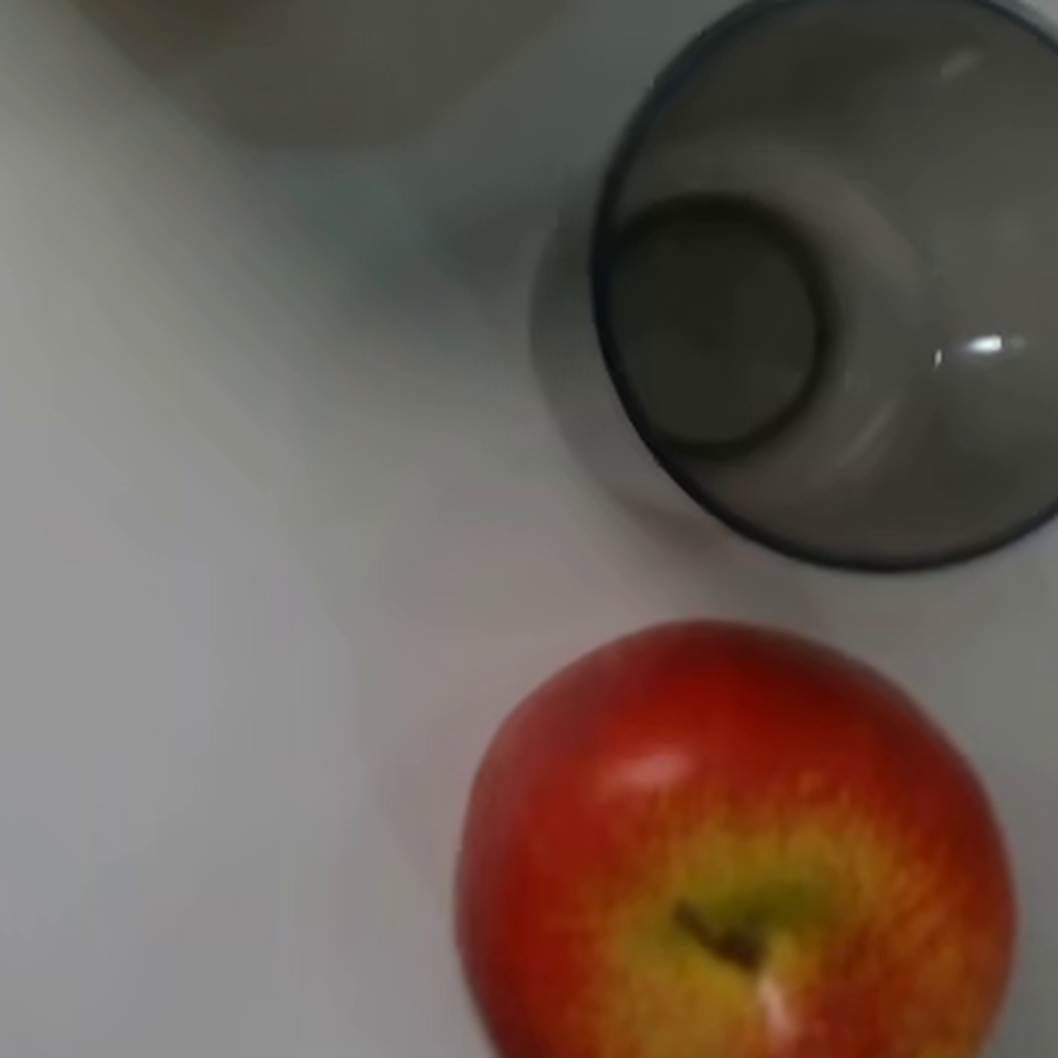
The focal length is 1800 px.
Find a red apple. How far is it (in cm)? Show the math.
Position in the image: (738, 891)
Edge pixels: (458, 863), (1011, 956)
Size in the image = √((1011 - 458)² + (956 - 863)²) = 561 px
Real size ≈ 7.5 cm
Distance = focal length × real size / size in the image = 1800 × 7.5 / 561 = 24.1 cm
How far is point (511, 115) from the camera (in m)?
0.29
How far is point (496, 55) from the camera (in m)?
0.29
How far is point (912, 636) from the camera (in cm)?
30.4
